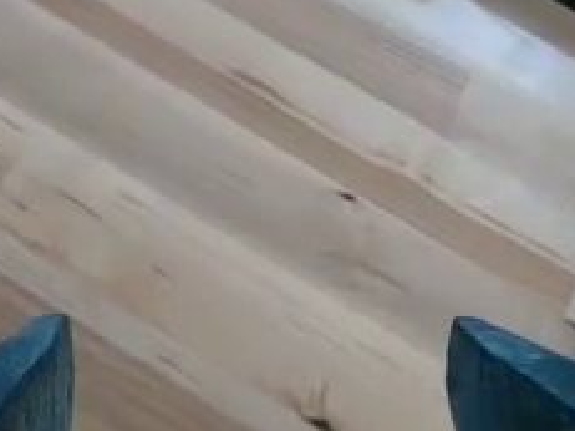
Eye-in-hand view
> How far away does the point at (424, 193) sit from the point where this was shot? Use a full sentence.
Along the camera's viewing axis, the point at (424, 193) is 33.5 cm out.
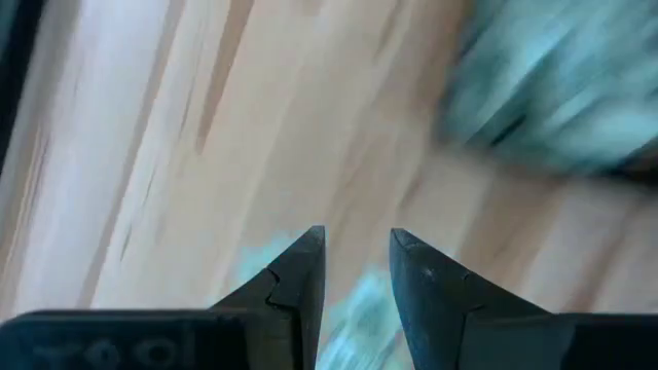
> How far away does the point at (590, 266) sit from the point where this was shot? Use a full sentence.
Along the camera's viewing axis, the point at (590, 266) is 19.9 cm out.
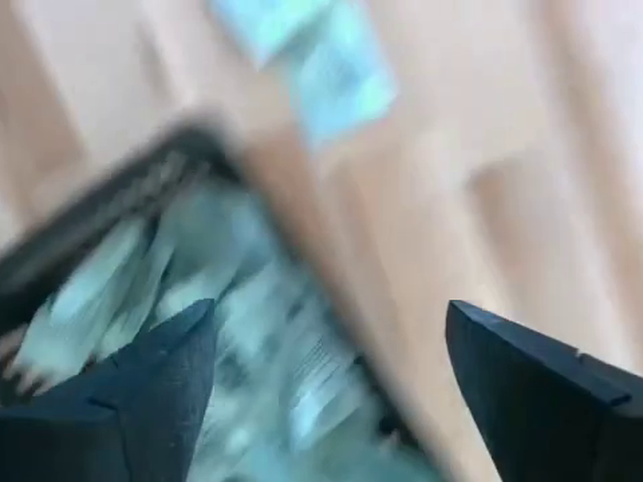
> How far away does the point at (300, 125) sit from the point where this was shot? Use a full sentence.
Along the camera's viewing axis, the point at (300, 125) is 17.2 cm out.
